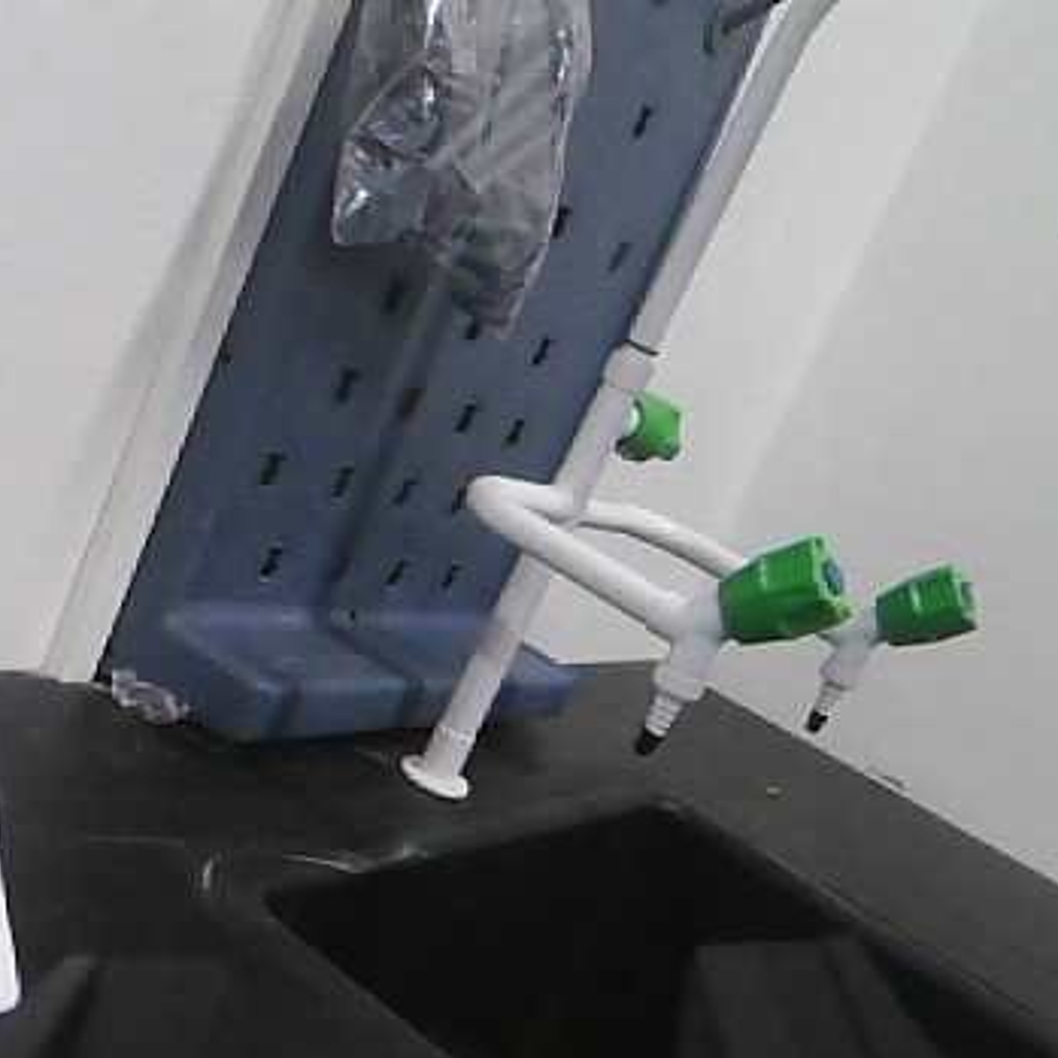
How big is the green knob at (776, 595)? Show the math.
Physical size ~ 5.3 cm
Endpoints: (723, 610), (840, 577)
Apparent size = sqrt((840 - 723)**2 + (610 - 577)**2) = 122 px
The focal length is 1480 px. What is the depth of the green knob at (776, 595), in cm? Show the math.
Distance = focal length * physical size / apparent size = 1480 * 5.3 / 122 = 64.3 cm
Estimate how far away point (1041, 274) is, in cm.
134.2
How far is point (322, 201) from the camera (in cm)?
74.5
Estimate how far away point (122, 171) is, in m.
0.682
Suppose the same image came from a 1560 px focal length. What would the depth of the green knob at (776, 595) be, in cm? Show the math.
Distance = focal length * physical size / apparent size = 1560 * 5.3 / 122 = 67.8 cm
